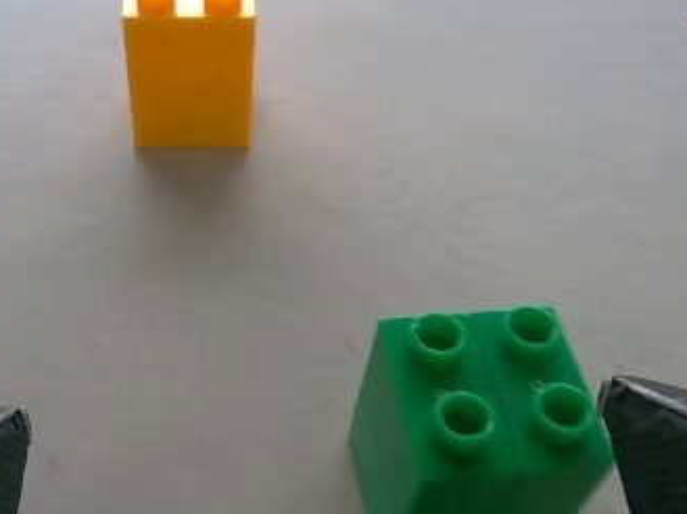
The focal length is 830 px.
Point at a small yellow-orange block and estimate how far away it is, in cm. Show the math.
Position in the image: (191, 19)
Edge pixels: (126, 41), (253, 41)
Apparent span = 253 - 126 = 127 px
True span ≈ 2.8 cm
Distance from the camera = focal length × true span / apparent span = 830 × 2.8 / 127 = 18.3 cm
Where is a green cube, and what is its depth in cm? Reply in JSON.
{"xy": [479, 433], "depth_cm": 11.4}
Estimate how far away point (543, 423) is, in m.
0.11
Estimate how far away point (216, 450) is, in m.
0.15
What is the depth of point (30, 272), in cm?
17.6
